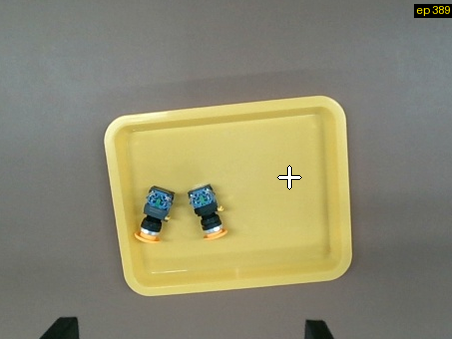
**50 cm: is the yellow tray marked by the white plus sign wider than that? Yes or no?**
No.

